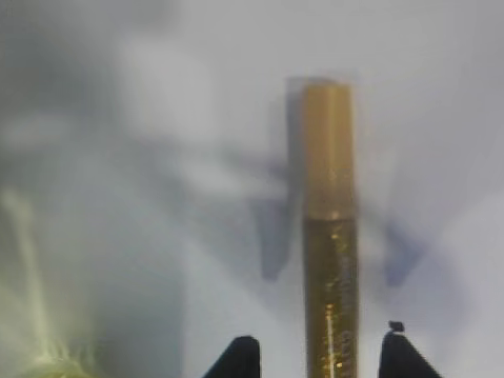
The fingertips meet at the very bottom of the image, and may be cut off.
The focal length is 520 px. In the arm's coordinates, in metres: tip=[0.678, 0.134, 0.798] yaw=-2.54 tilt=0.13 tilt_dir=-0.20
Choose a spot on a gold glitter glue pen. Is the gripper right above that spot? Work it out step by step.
Gold glitter glue pen: at (330, 231)
Where the gripper would land: (323, 342)
Gap right in the image ≈ 0.002 m
Gap up in the image ≈ 0.029 m
Image right, in the arm's axes = (cos(yaw), sin(yaw)) = (cos(-2.54), sin(-2.54)) = (-0.824, -0.566)
Image up, in the arm's axes = (-sin(yaw), cos(yaw)) = (0.566, -0.824)
Move = gap right × image right + gap up × image up = 0.002 × (-0.824, -0.566) + 0.029 × (0.566, -0.824) = (0.015, -0.025) m
Target = tip + move = (0.678, 0.134) + (0.015, -0.025) = (0.693, 0.109) m
Length of the move = √(0.015² + (-0.025)²) = 0.029 m
Lined up (within 0.02 m)? 0.029 ≥ 0.02, so no
